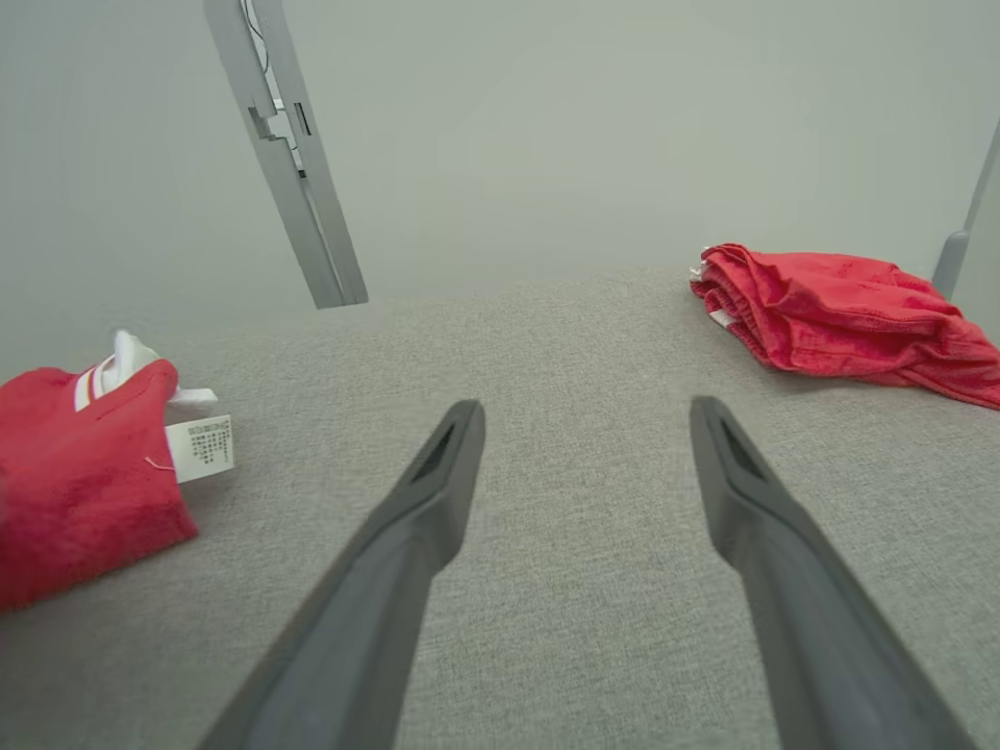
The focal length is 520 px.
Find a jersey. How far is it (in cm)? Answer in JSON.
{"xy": [56, 490], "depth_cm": 20.0}
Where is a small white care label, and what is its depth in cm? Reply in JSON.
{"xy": [201, 446], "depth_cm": 24.0}
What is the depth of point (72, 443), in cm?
21.4
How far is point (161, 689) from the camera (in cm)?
17.6
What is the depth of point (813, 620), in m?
0.062
